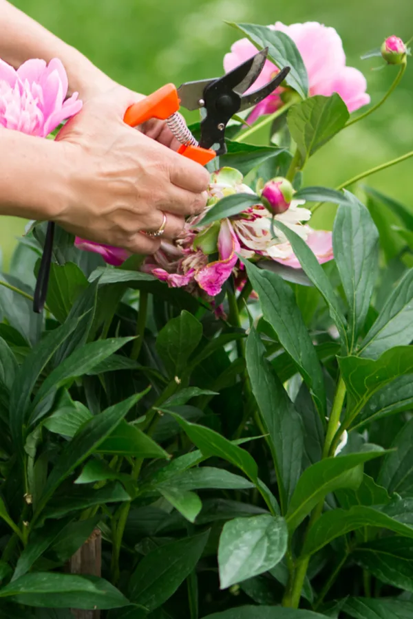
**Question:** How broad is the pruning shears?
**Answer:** approx. 5.8 centimetres

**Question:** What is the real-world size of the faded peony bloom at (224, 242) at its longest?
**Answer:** approx. 16.1 centimetres

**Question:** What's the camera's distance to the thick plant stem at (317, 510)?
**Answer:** approx. 80.8 centimetres

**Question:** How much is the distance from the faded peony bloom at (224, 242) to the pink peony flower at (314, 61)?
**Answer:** approx. 18.3 centimetres

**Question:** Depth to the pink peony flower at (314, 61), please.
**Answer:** approx. 91.0 centimetres

